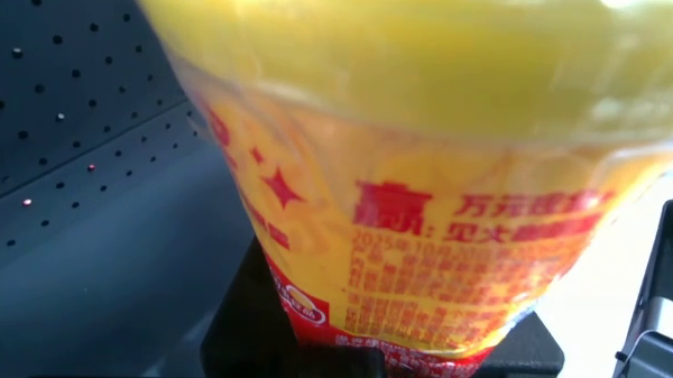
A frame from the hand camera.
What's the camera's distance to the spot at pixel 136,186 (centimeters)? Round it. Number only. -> 33
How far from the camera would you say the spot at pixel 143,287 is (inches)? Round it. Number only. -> 10
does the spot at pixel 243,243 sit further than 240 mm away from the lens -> yep
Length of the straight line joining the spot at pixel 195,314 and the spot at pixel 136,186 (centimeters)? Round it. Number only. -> 15
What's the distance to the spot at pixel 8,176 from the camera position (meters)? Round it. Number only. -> 0.25
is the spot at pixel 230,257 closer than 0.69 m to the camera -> yep
